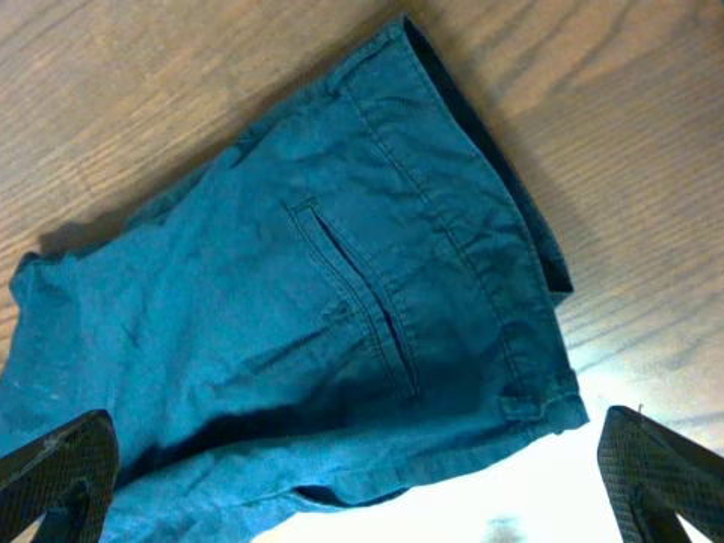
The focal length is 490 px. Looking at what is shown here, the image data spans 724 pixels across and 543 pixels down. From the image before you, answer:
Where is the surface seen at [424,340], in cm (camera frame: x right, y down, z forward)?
(3.9, 4.3, 30.8)

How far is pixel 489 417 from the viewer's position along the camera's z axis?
284mm

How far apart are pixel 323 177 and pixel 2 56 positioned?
0.264 m

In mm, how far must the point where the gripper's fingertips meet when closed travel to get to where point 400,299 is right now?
217

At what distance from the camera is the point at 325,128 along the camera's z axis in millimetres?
298

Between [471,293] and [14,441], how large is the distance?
0.400 meters

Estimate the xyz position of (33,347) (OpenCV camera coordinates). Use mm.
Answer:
(-268, 62, 392)

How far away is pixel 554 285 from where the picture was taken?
0.956 feet

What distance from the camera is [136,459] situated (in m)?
0.386

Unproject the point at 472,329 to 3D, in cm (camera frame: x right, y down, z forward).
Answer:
(6.7, 3.5, 29.7)

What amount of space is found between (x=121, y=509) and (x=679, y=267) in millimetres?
421

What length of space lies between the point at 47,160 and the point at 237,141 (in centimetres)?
16.5

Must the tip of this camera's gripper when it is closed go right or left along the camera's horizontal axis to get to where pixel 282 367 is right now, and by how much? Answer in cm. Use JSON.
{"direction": "left", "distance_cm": 5.4}

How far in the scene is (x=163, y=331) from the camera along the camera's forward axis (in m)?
0.363

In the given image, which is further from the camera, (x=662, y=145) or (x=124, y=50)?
(x=124, y=50)

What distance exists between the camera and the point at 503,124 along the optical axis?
28.6cm

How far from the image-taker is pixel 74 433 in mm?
82

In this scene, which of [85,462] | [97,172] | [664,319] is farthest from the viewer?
[97,172]

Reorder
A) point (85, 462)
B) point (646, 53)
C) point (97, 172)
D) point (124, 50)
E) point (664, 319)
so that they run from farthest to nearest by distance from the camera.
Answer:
point (97, 172) > point (124, 50) > point (664, 319) > point (646, 53) > point (85, 462)

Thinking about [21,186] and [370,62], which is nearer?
[370,62]

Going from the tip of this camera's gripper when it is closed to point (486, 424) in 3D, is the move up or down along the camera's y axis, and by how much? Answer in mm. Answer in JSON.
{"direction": "down", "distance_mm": 55}

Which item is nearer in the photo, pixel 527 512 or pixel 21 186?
pixel 527 512

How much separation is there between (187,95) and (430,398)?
0.255m

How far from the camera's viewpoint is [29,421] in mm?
405

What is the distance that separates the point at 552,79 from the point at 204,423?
328 millimetres

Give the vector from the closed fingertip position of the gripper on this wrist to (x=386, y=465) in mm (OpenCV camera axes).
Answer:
(17, 87, 212)

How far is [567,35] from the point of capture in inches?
10.54
